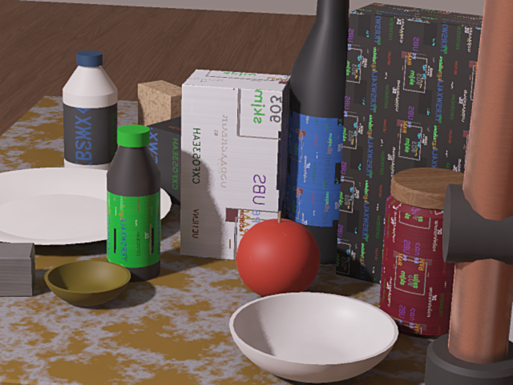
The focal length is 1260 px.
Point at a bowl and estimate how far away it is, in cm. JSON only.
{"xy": [87, 281], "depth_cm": 117.5}
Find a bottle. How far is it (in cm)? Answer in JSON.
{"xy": [134, 205], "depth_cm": 116.8}
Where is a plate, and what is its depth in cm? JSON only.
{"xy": [56, 205], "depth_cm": 137.7}
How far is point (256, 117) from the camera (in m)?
1.20
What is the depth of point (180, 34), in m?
5.29
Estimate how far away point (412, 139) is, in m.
1.15
